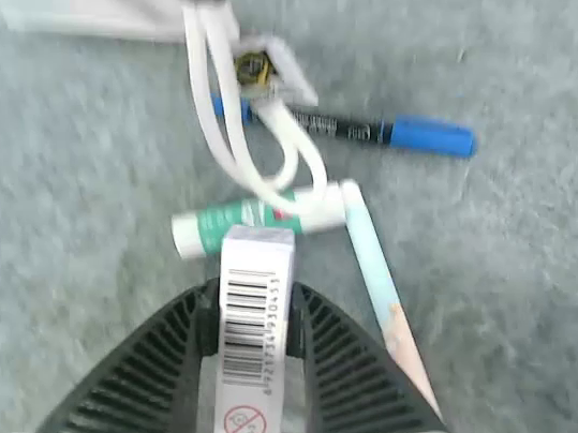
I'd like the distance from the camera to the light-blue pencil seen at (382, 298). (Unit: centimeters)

22 cm

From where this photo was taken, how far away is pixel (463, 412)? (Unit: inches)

8 in

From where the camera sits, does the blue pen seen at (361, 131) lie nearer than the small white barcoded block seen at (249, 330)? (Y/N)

N

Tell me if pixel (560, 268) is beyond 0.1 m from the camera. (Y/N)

Y

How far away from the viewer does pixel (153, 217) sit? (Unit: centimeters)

25 cm

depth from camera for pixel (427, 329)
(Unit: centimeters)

22 cm

